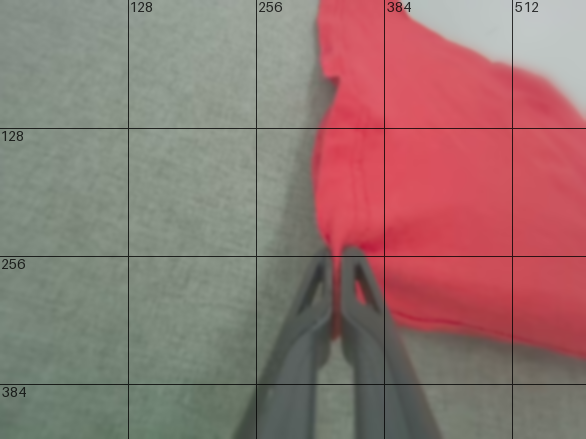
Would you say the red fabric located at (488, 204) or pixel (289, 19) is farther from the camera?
pixel (289, 19)
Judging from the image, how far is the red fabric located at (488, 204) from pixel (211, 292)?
about 0.157 metres
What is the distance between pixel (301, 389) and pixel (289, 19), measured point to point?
about 0.232 metres
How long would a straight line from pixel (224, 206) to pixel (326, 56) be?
about 0.127 metres
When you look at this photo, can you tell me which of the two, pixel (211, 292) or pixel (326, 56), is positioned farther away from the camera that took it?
pixel (326, 56)
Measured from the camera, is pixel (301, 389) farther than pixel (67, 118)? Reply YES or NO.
NO
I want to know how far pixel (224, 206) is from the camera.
about 0.141 metres
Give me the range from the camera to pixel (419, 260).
about 0.155 metres
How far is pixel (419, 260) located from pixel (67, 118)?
about 0.149 metres
